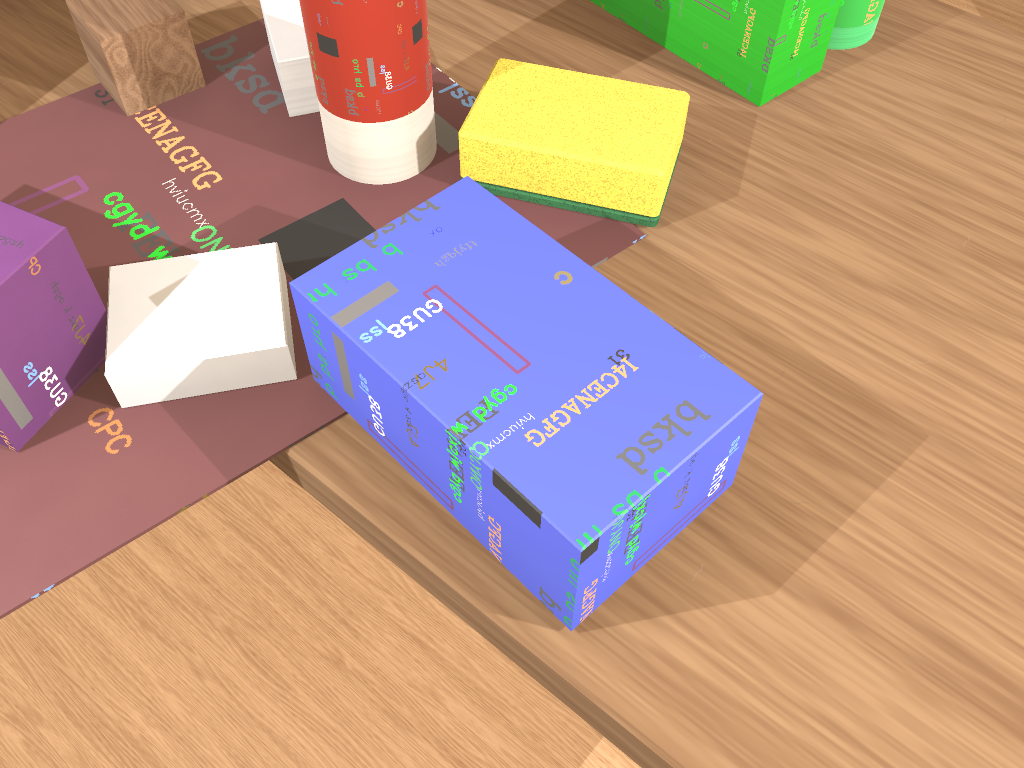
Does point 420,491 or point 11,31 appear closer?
point 420,491

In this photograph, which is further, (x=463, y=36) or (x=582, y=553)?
(x=463, y=36)

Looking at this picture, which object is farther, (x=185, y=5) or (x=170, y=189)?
(x=185, y=5)

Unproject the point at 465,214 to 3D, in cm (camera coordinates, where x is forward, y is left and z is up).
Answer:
(41.4, 2.0, 7.2)

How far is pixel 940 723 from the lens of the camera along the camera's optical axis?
351 mm

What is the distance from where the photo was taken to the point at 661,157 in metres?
0.480

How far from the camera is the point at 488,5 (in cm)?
63.1

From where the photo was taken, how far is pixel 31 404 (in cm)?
41.4

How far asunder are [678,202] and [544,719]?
719 mm

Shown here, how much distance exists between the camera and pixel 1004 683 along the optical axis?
360mm

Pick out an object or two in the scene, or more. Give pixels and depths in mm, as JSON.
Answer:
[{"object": "sponge", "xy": [574, 141], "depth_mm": 487}]

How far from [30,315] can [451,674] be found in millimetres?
796

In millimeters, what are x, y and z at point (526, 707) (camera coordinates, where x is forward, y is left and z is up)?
(1075, -16, -355)

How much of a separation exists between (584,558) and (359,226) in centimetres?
24.8

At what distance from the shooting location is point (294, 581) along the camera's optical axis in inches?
45.88

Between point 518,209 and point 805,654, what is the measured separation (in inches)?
10.35

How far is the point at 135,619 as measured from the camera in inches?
44.70

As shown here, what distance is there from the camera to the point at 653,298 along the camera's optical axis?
0.476m
